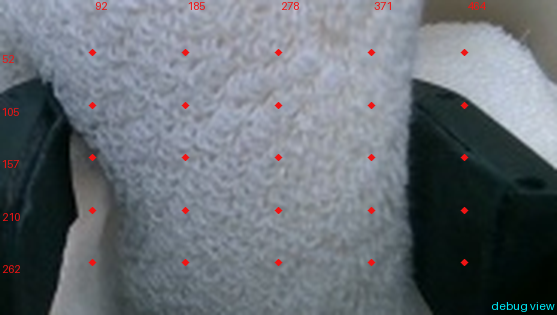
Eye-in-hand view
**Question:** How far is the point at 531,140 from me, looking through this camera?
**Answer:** around 15.9cm

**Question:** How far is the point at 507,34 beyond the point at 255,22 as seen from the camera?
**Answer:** around 10.6cm

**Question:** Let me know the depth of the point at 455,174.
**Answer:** around 8.2cm

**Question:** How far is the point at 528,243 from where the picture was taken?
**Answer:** around 7.6cm

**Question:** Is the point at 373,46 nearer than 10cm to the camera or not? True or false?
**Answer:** true

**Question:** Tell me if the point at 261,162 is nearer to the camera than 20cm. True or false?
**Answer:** true

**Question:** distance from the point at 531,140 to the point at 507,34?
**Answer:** around 2.9cm

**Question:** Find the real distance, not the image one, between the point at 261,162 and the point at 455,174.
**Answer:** around 2.3cm

